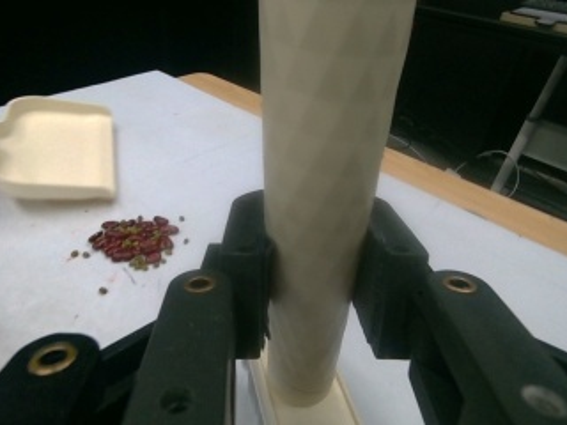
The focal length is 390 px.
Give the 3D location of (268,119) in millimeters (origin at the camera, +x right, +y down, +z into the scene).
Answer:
(-3, -17, 71)

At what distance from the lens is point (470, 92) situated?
1641 mm

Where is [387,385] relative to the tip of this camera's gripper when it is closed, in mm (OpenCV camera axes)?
(58, 102, 129)

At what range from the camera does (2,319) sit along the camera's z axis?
0.253m

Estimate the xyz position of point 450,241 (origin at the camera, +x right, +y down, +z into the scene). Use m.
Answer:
(0.155, 0.027, 0.359)

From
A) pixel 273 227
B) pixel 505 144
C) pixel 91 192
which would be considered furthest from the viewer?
pixel 505 144

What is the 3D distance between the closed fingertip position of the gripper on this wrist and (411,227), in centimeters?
28.2

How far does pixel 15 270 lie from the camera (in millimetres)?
287

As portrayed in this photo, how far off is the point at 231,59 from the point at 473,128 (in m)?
1.068

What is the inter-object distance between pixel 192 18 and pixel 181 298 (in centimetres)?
144.3

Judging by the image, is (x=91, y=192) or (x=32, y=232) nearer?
(x=32, y=232)

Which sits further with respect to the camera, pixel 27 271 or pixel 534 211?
pixel 534 211

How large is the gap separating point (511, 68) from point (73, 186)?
1.631 meters

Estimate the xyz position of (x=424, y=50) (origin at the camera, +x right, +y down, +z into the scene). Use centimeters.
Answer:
(65.2, -75.2, 179.0)

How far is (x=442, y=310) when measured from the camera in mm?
65

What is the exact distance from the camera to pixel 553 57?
1.335 m

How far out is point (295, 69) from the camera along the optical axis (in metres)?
0.062

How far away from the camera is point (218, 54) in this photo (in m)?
1.452

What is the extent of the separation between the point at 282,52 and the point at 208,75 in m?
0.704

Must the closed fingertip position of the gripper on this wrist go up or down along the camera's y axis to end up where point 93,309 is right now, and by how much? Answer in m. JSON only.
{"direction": "down", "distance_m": 0.061}

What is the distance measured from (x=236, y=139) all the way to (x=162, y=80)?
0.737ft

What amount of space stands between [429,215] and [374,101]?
349 mm

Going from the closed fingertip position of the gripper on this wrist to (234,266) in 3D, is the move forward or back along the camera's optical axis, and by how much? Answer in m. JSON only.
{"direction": "back", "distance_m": 0.036}

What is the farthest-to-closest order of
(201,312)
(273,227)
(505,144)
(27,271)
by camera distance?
(505,144) → (27,271) → (273,227) → (201,312)

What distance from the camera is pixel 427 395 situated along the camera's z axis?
7.0 cm

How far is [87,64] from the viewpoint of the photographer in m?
1.109

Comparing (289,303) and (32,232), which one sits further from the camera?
(32,232)
